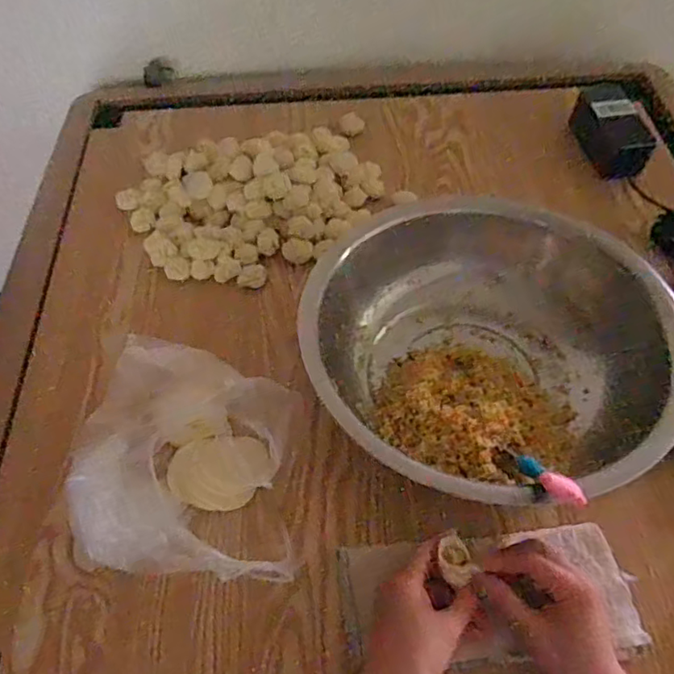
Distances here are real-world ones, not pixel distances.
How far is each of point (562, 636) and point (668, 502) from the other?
18.7 centimetres

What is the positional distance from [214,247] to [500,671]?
524 millimetres

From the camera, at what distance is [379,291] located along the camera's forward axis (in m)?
0.639

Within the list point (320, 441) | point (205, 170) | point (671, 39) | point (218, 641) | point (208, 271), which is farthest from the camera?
point (671, 39)

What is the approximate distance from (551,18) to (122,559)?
1233 mm

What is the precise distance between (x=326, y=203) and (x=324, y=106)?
0.804 ft

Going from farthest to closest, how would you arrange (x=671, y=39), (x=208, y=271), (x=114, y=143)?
(x=671, y=39) > (x=114, y=143) > (x=208, y=271)

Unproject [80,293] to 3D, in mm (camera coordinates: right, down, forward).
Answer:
(-306, -51, 681)

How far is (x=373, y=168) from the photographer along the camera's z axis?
2.626 ft

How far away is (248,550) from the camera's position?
0.498 metres

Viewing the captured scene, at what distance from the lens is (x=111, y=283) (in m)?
0.687

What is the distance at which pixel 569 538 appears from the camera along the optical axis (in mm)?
502

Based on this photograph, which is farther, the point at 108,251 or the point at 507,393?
the point at 108,251

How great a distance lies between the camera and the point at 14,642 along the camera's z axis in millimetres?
443

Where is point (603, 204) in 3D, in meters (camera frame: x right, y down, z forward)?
(0.334, -0.165, 0.793)

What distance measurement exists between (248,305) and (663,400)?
0.416m

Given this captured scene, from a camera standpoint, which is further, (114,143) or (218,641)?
(114,143)

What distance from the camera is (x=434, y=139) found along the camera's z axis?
2.814 ft

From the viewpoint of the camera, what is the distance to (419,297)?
656 millimetres

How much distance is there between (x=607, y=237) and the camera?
609mm

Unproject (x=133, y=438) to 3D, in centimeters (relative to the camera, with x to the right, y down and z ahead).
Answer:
(-17.9, 8.8, 49.4)

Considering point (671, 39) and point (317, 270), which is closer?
point (317, 270)

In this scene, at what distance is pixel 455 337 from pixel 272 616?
343 mm
